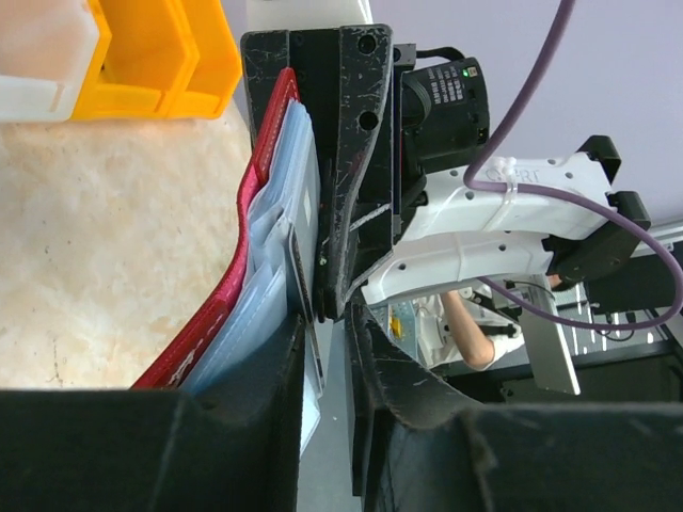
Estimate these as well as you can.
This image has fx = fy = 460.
The nearer to the camera, of the spot at (430,342) and the spot at (157,461), is the spot at (157,461).
Of the two, the spot at (677,225) and the spot at (306,266), the one nearest the camera is the spot at (306,266).
Between the spot at (112,320) and the spot at (652,36), the lens is nearest to the spot at (112,320).
The spot at (561,204) is at a depth of 0.377 m.
